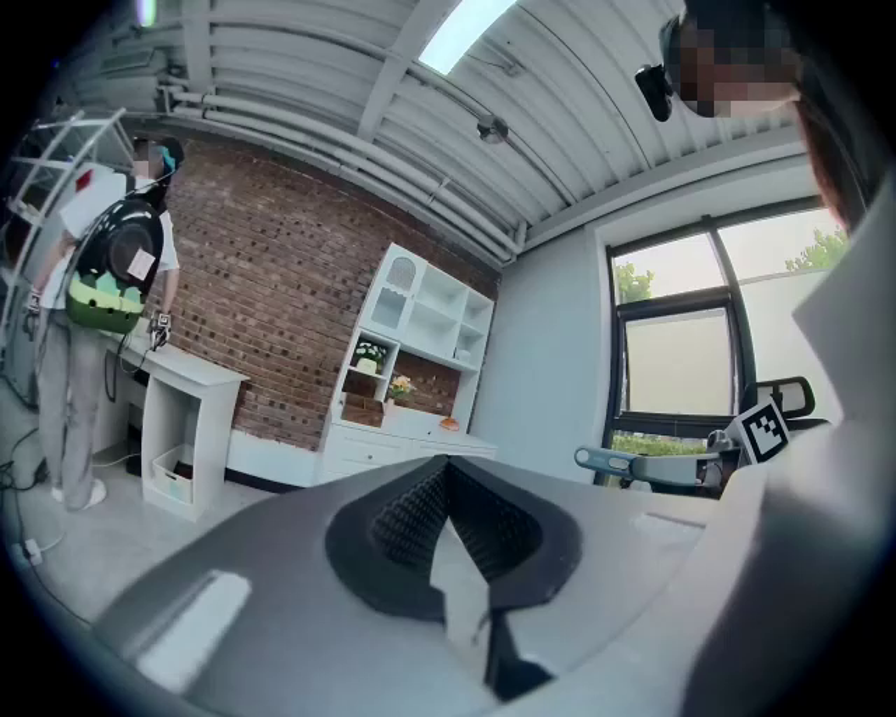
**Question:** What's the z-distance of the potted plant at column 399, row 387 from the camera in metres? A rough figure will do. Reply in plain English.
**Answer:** I'd say 1.39 meters.

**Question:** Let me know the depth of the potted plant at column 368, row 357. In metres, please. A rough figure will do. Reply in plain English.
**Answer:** It's roughly 1.31 meters from the lens.

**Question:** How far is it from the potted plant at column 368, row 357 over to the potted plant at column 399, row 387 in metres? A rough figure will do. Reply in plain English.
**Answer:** Roughly 0.28 meters in a straight line.

